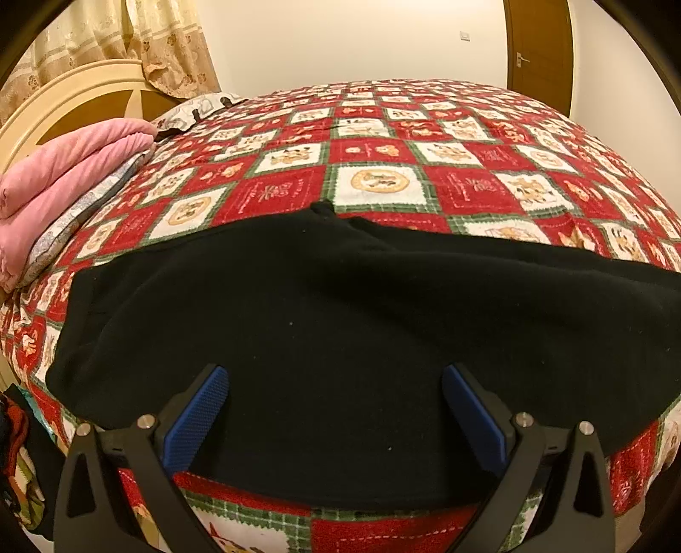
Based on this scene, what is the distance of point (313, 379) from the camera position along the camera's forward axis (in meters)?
0.110

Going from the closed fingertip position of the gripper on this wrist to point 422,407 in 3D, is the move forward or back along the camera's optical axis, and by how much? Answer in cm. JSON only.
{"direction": "back", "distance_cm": 3.2}

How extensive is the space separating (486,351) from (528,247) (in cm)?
7.8

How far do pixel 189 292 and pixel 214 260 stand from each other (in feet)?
0.079

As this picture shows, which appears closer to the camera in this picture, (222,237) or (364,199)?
(222,237)

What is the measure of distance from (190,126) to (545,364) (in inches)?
41.59

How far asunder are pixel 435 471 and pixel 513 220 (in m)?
0.180

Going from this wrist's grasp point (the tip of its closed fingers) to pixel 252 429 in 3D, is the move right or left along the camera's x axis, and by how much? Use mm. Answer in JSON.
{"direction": "left", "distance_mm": 34}

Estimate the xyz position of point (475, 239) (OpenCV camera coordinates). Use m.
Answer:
(0.086, -0.031, 0.139)

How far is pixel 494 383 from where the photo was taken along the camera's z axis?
0.325 ft

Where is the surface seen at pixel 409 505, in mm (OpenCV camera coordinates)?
(29, 83, 72)

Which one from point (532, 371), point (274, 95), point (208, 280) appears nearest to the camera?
point (532, 371)

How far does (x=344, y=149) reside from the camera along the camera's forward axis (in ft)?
0.874

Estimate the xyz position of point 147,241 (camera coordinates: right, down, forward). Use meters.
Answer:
(-0.185, -0.049, 0.208)

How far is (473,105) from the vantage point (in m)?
0.444

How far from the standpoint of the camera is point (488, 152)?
0.255m

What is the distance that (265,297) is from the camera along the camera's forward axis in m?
0.130

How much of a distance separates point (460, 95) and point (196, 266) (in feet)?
2.910

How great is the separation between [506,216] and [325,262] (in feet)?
0.494

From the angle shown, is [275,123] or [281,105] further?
[281,105]

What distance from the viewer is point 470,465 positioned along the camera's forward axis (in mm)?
77

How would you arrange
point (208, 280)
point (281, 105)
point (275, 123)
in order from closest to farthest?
point (208, 280) < point (275, 123) < point (281, 105)

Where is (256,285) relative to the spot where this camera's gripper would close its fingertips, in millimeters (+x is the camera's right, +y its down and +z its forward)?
(-41, -38, 3)

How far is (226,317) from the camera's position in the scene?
0.414 ft

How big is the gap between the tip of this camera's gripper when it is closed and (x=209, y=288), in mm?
78

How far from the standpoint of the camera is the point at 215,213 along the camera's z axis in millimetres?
210

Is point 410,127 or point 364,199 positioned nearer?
point 364,199
